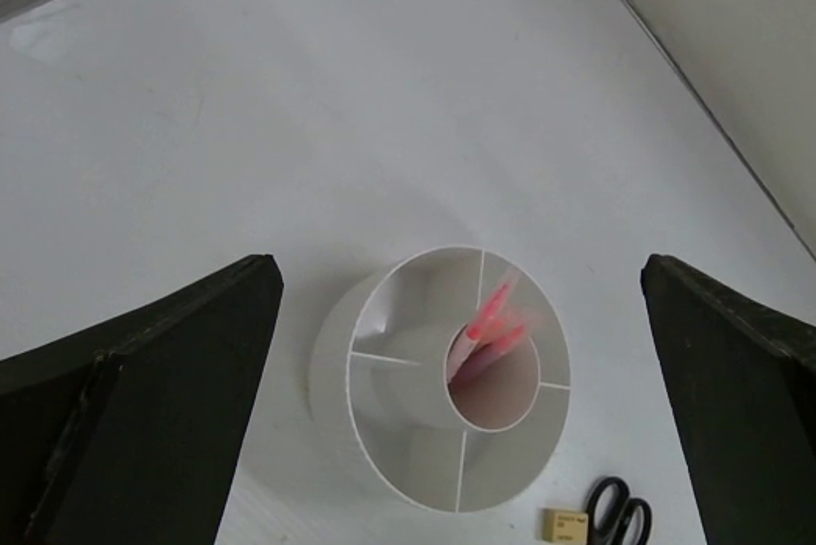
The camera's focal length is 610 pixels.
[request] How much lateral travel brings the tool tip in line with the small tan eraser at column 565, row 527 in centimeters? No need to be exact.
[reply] 7 centimeters right
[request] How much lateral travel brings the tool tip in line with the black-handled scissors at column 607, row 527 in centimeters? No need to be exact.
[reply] 10 centimeters right
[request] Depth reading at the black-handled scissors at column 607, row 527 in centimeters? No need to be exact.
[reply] 48 centimeters
